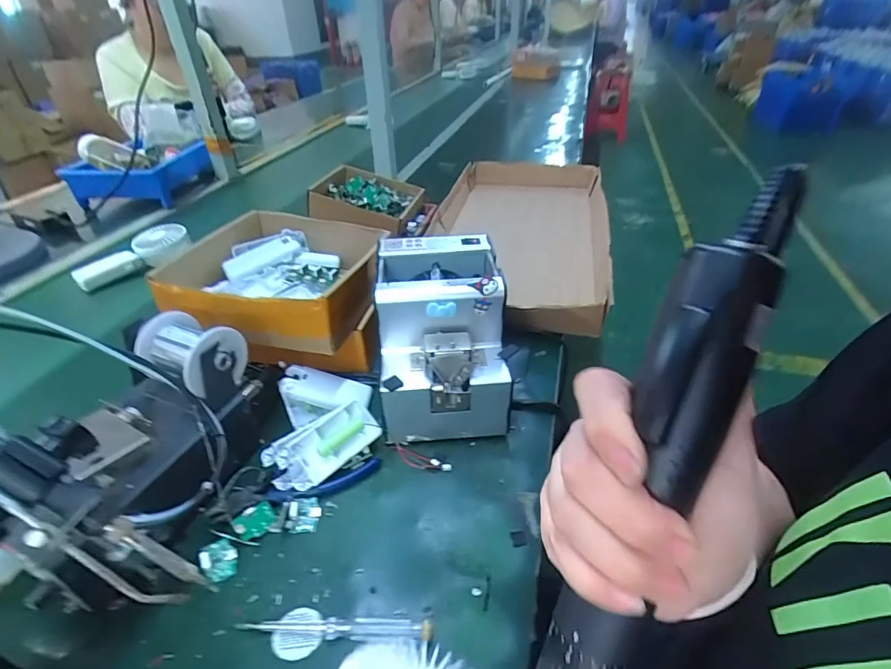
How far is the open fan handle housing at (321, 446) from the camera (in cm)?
43.7
